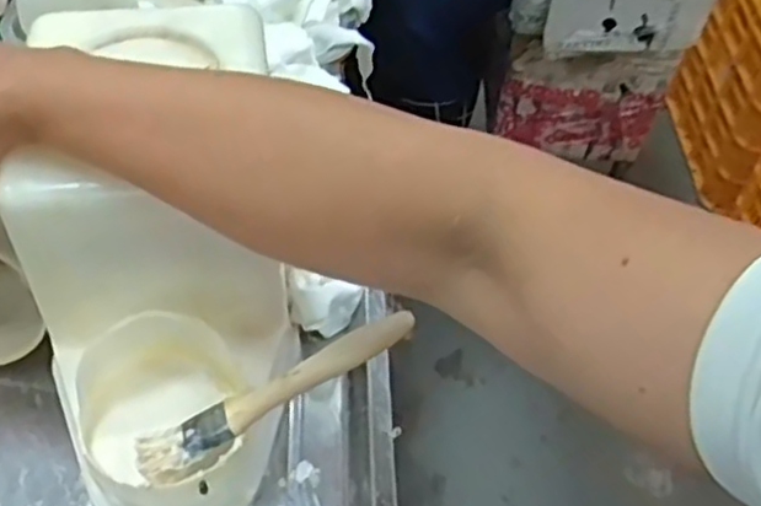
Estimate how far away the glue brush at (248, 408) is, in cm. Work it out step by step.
Edge pixels: (138, 472), (412, 330)
Actual size across the view ≈ 15.0 cm
Size in the image = √((412 - 138)² + (472 - 330)²) = 309 px
Focal length ≈ 820 px
Distance from the camera = focal length · actual size / size in the image = 820 · 15.0 / 309 = 39.8 cm
